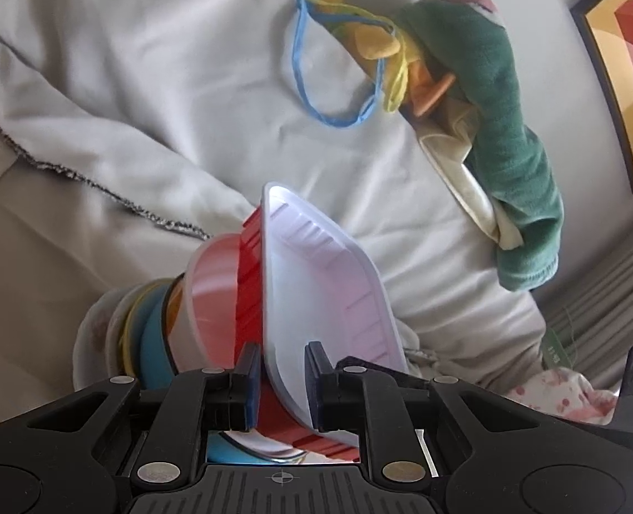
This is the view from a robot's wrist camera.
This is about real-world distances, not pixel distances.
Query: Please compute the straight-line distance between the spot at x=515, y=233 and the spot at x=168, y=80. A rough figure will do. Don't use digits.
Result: sixty-one centimetres
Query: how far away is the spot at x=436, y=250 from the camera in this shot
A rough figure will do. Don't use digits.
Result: seventy-one centimetres
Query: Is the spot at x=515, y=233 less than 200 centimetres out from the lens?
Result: yes
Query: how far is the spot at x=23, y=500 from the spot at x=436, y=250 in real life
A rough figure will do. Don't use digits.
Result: seventy-one centimetres
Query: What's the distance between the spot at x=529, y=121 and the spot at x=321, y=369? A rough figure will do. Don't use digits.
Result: ninety-five centimetres
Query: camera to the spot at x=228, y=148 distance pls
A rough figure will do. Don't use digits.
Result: fifty-two centimetres
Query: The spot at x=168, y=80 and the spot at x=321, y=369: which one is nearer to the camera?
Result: the spot at x=321, y=369
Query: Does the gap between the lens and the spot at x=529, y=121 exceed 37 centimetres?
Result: yes
